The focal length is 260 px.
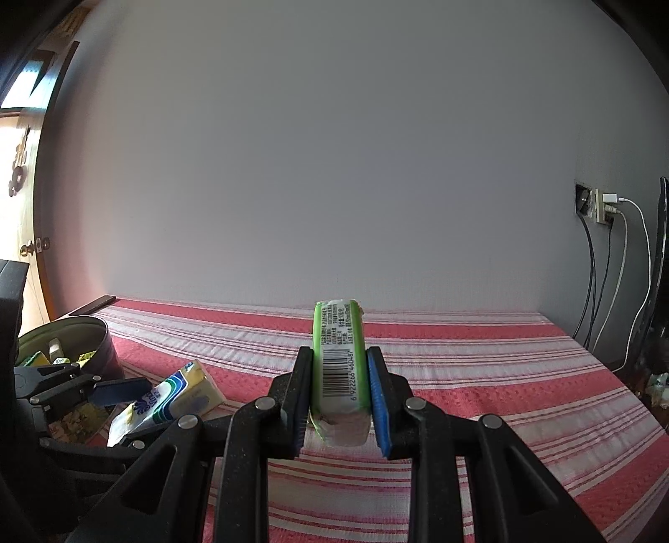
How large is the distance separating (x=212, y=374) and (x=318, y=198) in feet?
1.14

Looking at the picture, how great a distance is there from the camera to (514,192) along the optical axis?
393 mm

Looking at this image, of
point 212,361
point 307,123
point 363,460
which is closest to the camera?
point 363,460

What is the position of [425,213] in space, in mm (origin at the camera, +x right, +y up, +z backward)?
(164, 134, -443)

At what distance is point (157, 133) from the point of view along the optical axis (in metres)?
0.42

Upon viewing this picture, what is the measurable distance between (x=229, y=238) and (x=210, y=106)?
0.30 metres

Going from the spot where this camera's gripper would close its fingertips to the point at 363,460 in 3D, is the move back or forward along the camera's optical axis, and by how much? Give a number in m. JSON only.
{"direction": "forward", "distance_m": 0.055}

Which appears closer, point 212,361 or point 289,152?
point 212,361

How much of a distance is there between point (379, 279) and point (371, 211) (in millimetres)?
131

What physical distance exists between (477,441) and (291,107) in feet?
1.73

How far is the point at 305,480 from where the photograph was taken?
6.40 inches

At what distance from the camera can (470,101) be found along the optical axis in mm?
336

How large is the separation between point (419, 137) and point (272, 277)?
39.4cm

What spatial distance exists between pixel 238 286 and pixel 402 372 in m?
0.38

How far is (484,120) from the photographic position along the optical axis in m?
0.35

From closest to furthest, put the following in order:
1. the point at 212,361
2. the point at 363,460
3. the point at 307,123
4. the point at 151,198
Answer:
the point at 363,460 → the point at 212,361 → the point at 307,123 → the point at 151,198

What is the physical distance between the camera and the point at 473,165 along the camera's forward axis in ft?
1.29

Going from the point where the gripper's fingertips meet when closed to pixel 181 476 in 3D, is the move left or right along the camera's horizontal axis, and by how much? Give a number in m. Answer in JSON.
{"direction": "left", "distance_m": 0.041}

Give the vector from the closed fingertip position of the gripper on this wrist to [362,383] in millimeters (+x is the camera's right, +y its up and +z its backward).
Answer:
(10, -4, 27)

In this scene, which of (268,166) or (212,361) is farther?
(268,166)

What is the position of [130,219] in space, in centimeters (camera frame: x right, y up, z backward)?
(-53.8, 17.4, -49.8)

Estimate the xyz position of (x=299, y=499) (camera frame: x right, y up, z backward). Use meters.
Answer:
(-0.028, -0.162, -0.145)

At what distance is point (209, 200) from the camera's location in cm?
47.3

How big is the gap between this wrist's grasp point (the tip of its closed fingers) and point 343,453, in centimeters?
12.8

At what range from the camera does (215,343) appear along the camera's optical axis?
0.37 m

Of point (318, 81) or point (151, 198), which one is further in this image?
point (151, 198)

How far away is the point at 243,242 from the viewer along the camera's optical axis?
1.629 ft
